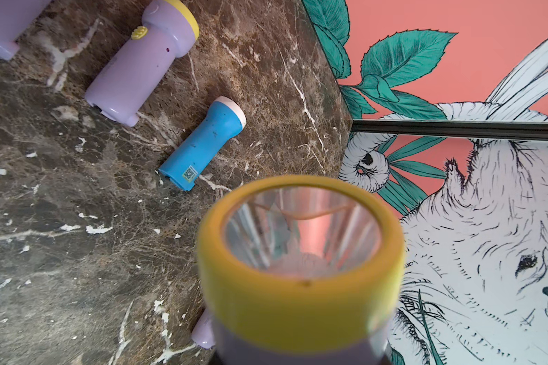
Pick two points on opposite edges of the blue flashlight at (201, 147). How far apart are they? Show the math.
Real size ≈ 11.6 cm
Edges: (173, 182), (237, 104)
Apparent size = √((237 − 173)² + (182 − 104)²) = 101 px
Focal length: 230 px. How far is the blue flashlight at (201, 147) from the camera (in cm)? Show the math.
Depth = focal length × real size ÷ apparent size = 230 × 11.6 ÷ 101 = 26.4 cm
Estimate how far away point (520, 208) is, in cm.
58.6
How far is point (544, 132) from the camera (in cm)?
60.3
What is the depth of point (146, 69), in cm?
21.3
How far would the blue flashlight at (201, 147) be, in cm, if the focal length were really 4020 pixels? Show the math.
Depth = focal length × real size ÷ apparent size = 4020 × 11.6 ÷ 101 = 461.7 cm
